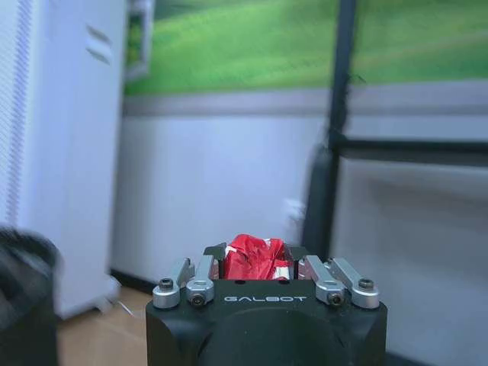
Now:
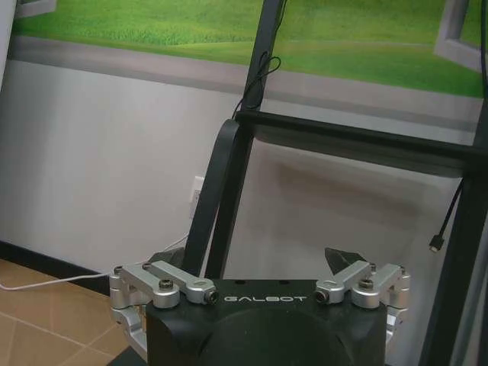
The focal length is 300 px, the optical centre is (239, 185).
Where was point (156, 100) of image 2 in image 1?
[242, 133]
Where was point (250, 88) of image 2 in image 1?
[334, 110]
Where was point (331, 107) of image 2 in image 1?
[423, 113]
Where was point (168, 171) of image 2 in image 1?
[260, 198]
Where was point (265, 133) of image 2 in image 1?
[357, 154]
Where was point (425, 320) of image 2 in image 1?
out of view
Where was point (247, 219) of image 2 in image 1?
[344, 239]
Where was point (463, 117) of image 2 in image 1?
out of view
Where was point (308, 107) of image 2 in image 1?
[397, 118]
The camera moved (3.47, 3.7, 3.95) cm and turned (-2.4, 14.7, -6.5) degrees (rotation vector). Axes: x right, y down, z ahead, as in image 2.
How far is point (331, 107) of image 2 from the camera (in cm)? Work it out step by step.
In image 1: (423, 113)
Lens distortion: small
Corrected for the turn = (423, 113) rotated by (2.4, -14.7, 6.5) degrees = (338, 124)
Disparity in y = 124 - 107 = 17 px
Pixels from centre = 124 - 185 = -61 px
Depth = (focal length * move down - pixels from centre * move ahead) / disparity = (300 * 3.7 - (-61) * 3.95) / 17 = (1110 - (-240.95)) / 17 = 1350.95 / 17 = 79.5 cm
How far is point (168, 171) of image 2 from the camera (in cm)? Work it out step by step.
In image 1: (260, 198)
Lens distortion: small
Corrected for the turn = (260, 198) rotated by (2.4, -14.7, 6.5) degrees = (182, 183)
Disparity in x = 182 - 168 = 14 px
Pixels from centre = 182 - 239 = -57 px
Depth = (focal length * move right - pixels from centre * move ahead) / disparity = (300 * 3.47 - (-57) * 3.95) / 14 = (1041 - (-225.15)) / 14 = 1266.15 / 14 = 90.4 cm
